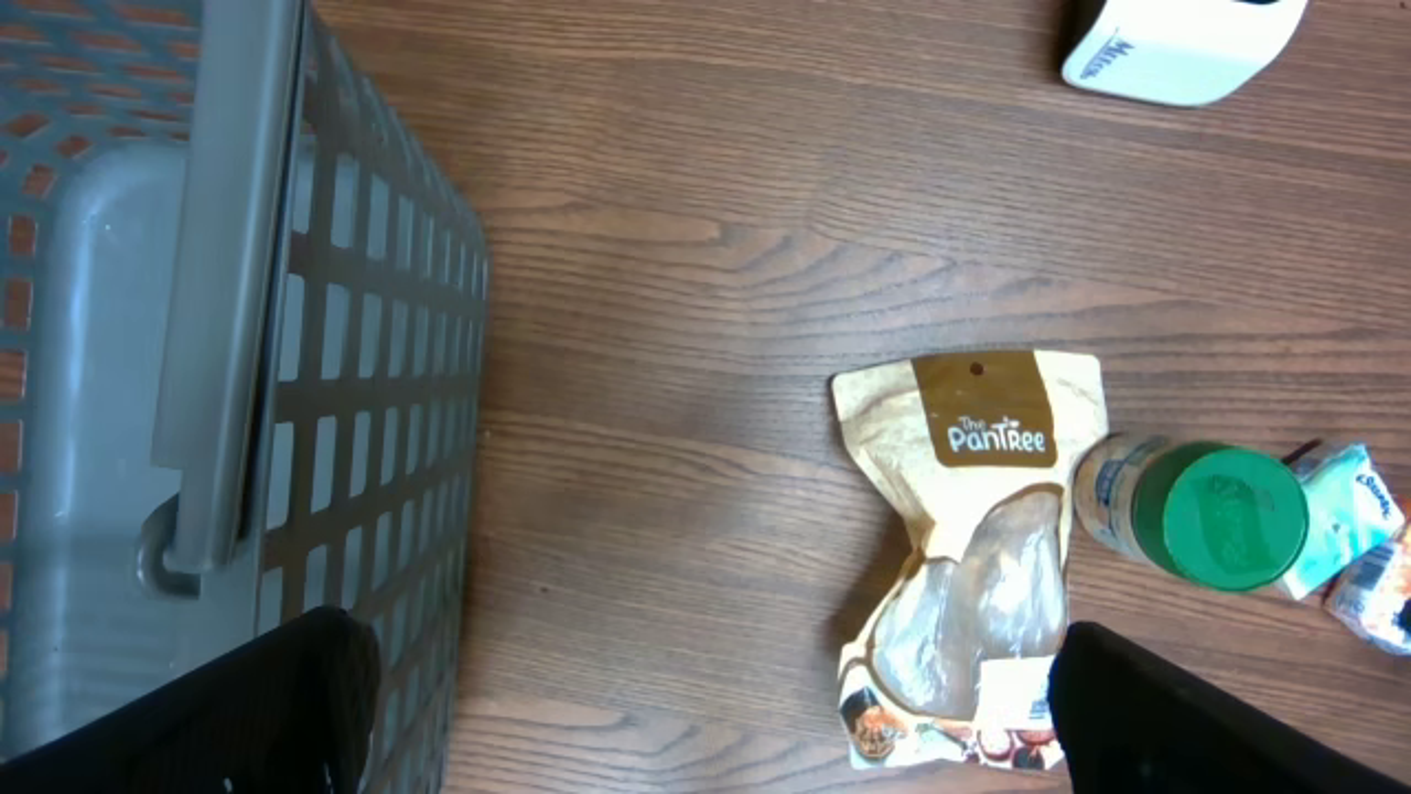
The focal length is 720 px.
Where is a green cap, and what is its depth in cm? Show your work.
Pixel: (1222, 503)
Edge pixels: (1203, 583), (1237, 448)
Span in pixels = √((1237 - 1203)² + (583 - 448)²) = 139 px
True span ≈ 6.3 cm
Depth = focal length × true span / span in pixels = 720 × 6.3 / 139 = 32.6 cm
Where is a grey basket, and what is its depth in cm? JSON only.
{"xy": [243, 254], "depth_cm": 13.0}
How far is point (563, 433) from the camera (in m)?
0.408
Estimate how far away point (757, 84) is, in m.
0.403
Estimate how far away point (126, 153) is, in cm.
38.7
